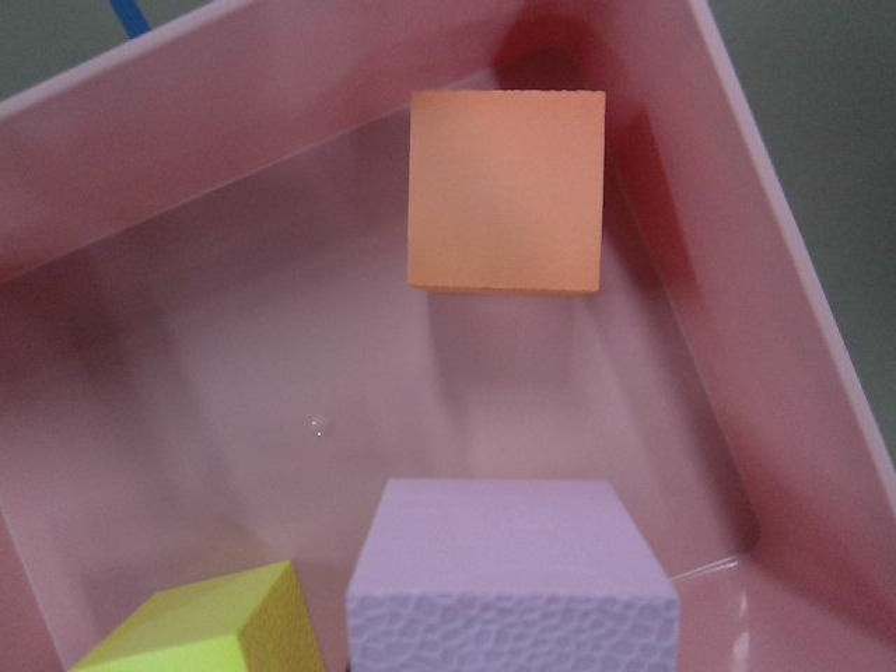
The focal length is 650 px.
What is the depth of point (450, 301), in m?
0.267
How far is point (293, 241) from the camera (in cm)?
27.1
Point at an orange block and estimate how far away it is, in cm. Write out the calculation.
Location: (506, 199)
Edge pixels: (504, 290), (508, 92)
Size in the image = sqrt((508 - 504)^2 + (290 - 92)^2) = 198 px
Physical size ≈ 6.3 cm
Depth = focal length * physical size / size in the image = 650 * 6.3 / 198 = 20.7 cm
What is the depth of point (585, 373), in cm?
26.4
